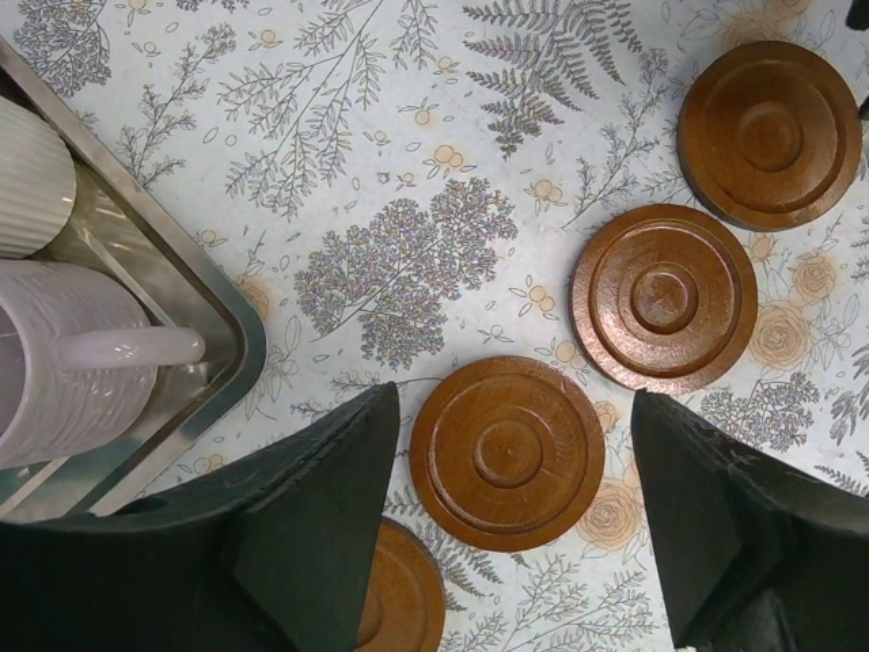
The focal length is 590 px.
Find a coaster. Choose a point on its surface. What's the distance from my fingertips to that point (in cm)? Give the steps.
Where the fingertips would meet: at (514, 405), depth ≈ 14.9 cm
Coaster: at (505, 455), depth ≈ 33.1 cm
Forward = object depth − fingertip depth = 33.1 − 14.9 = 18.2 cm
Right of the fingertips ≈ -0.7 cm
Down from the fingertips ≈ 5.1 cm
Straight-line distance = √(forward² + right² + down²) = √(18.2² + (-0.7)² + 5.1²) = 18.9 cm
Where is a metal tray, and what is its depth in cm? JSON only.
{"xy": [122, 238], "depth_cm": 31.8}
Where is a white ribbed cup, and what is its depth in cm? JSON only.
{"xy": [10, 175], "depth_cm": 26.7}
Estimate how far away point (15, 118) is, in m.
0.28
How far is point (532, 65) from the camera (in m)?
0.34
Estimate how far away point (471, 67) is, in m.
0.33
